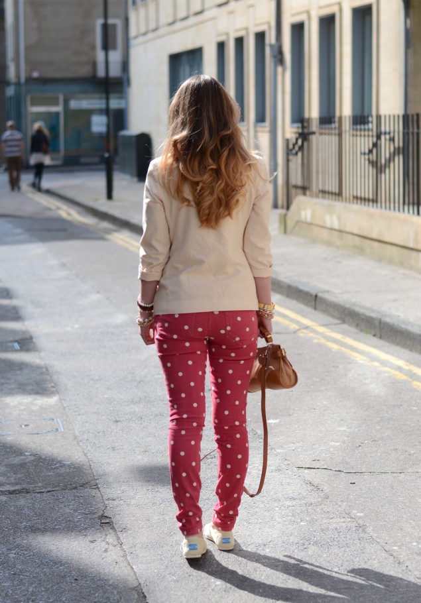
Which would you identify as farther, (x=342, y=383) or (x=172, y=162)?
(x=342, y=383)

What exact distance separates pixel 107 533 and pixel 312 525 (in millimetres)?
847

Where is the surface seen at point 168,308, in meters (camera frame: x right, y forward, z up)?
(-0.15, 3.57, -0.03)

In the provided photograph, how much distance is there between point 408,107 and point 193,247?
35.7 feet

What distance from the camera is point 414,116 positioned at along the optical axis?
436 inches

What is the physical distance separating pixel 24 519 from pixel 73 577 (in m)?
0.65

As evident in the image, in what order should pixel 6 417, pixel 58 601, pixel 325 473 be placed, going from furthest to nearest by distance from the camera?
pixel 6 417
pixel 325 473
pixel 58 601

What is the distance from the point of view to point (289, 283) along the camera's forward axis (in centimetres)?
1006

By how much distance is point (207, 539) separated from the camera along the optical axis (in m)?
3.88

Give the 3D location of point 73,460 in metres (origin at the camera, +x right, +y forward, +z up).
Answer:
(-0.69, 4.93, -0.81)

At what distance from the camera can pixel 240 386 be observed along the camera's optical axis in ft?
12.0

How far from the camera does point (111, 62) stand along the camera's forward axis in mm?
46125

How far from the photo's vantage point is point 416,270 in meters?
10.6

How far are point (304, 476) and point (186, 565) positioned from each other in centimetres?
116

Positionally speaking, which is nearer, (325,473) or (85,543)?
(85,543)

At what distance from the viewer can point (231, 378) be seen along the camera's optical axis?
3648 millimetres

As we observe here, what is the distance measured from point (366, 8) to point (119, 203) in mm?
7724

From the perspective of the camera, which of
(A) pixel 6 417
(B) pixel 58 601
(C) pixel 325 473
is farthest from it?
(A) pixel 6 417

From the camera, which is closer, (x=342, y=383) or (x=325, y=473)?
(x=325, y=473)

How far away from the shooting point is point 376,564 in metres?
3.64

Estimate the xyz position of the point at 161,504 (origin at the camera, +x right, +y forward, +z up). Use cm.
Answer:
(-22, 430, -90)

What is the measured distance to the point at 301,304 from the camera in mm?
9703

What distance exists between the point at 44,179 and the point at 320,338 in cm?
2594
